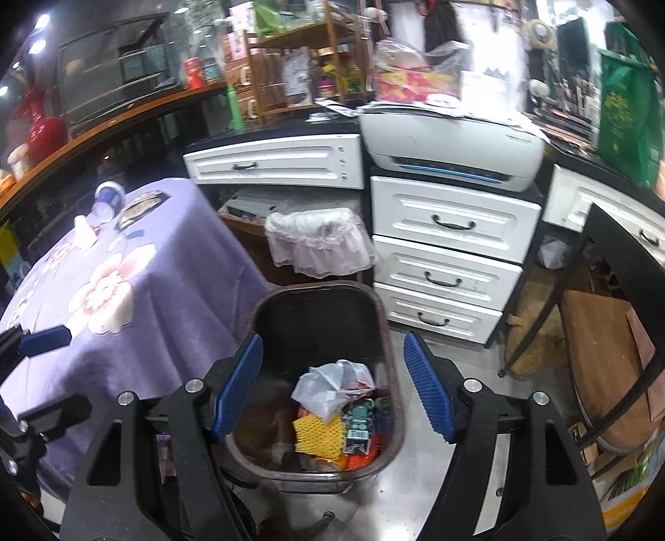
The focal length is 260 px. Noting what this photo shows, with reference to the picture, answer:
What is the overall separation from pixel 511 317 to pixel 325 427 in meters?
0.683

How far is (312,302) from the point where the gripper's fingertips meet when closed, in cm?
30.4

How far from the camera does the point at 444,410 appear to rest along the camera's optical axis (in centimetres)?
6.6

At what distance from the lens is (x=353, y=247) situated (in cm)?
71.8

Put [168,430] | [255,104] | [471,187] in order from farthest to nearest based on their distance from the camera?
[255,104], [471,187], [168,430]

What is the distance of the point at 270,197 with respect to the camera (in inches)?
38.39

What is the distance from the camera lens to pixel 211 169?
33.21 inches

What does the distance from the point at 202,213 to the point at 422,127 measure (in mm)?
434

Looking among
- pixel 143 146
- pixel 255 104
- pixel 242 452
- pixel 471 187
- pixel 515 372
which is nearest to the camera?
pixel 242 452

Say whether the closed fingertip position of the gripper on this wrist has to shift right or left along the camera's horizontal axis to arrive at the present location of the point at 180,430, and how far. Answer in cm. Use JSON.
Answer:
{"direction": "left", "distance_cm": 4.3}

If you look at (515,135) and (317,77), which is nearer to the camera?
(515,135)

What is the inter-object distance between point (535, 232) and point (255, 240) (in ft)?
3.112

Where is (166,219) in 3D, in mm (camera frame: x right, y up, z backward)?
(-254, 75, -323)

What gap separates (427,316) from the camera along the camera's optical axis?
794 millimetres

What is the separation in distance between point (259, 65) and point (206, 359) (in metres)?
1.059

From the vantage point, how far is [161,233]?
0.946 ft

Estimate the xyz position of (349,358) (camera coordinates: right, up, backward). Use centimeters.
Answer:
(3.4, -18.5, -51.0)

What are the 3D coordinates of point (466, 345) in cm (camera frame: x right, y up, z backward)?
(49.5, -28.5, -82.7)

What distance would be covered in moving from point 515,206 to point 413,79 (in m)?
0.373

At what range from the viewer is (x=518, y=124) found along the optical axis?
0.343 m

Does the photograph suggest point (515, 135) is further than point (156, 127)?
No

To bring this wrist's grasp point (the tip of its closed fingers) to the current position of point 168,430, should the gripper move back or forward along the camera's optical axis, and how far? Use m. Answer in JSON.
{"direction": "back", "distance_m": 0.072}

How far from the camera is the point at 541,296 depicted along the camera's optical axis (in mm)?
646

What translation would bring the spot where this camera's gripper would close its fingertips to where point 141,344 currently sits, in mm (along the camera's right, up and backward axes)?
(-203, -43, -76)

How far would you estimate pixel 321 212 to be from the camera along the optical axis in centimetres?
72.9

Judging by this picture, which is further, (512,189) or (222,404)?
(512,189)

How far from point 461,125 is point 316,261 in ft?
1.902
